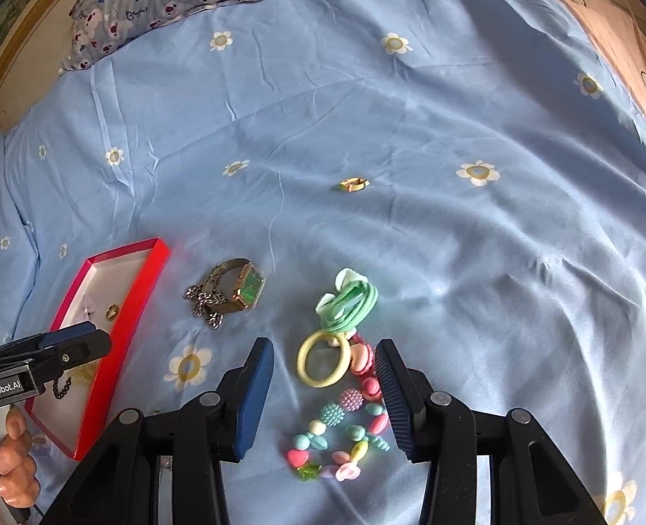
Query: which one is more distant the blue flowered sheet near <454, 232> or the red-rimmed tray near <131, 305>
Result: The red-rimmed tray.
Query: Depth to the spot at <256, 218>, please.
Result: 28.6 centimeters.
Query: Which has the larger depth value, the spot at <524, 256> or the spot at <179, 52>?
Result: The spot at <179, 52>.
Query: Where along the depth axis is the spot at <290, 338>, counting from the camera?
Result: 19.5 centimeters.
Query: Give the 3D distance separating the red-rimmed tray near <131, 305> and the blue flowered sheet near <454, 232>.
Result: 32.7 centimeters.
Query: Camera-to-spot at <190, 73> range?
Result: 42.4 centimeters.
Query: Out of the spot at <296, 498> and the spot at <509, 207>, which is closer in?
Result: The spot at <296, 498>.
